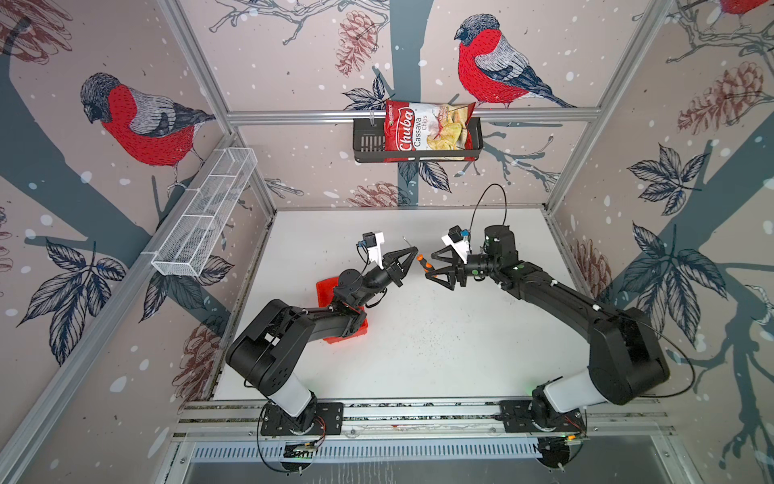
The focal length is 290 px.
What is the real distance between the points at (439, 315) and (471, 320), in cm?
10.3
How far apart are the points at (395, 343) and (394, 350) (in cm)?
2.3
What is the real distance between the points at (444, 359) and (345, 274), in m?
0.416
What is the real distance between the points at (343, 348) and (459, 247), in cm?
46.6
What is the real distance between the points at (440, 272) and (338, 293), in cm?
25.5
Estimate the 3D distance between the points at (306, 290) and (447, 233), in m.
0.548
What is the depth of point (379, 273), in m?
0.724
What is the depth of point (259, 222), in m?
1.224
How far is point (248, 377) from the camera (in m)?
0.450
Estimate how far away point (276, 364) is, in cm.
45.1
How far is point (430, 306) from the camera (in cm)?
95.3
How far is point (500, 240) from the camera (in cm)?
66.8
